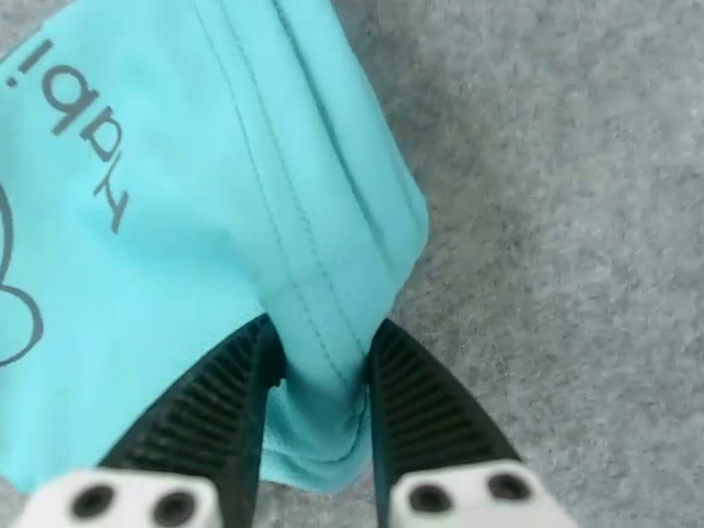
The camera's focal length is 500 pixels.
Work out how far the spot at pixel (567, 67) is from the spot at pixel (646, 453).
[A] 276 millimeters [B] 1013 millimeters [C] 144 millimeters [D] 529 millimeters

C

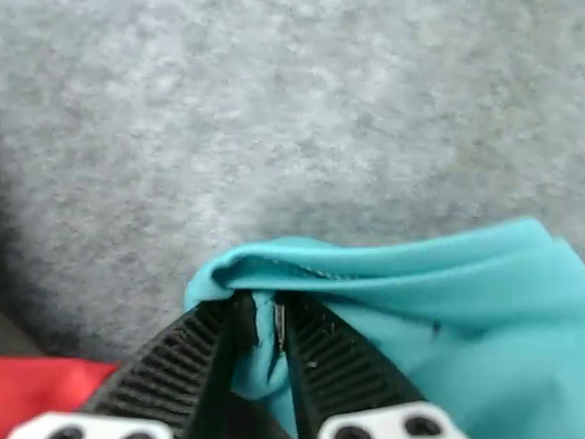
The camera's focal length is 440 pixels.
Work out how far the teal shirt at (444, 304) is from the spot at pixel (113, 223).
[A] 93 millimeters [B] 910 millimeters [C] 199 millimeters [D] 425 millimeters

A

